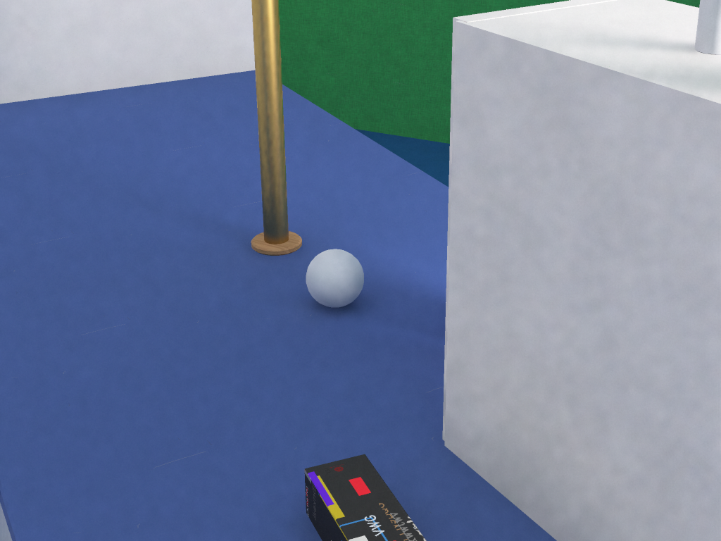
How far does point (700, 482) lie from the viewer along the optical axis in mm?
608

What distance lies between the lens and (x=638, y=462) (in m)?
0.650

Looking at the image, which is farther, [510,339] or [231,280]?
[231,280]

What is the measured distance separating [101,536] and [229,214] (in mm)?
589

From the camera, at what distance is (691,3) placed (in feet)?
11.828

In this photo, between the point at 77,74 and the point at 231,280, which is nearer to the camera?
the point at 231,280

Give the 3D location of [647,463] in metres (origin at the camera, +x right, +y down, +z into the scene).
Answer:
(0.170, 0.114, 0.644)

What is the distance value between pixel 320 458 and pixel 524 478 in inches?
6.45

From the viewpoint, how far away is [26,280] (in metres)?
1.128

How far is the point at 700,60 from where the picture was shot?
2.005 feet

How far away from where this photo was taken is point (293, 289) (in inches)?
43.38

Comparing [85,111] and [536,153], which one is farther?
[85,111]

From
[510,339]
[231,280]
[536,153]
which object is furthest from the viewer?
[231,280]

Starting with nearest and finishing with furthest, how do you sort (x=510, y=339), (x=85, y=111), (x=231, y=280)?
1. (x=510, y=339)
2. (x=231, y=280)
3. (x=85, y=111)

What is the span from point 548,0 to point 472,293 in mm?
3269

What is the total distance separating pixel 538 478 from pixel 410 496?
0.099m

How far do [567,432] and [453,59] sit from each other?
25.7 centimetres

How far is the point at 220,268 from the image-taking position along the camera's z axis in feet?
3.772

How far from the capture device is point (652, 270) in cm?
60.3

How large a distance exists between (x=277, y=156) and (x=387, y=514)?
0.527m

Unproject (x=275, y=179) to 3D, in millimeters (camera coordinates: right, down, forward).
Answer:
(-90, -97, 1155)

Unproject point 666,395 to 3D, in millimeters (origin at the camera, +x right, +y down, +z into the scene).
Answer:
(173, 71, 616)

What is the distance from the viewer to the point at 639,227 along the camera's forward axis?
604 millimetres
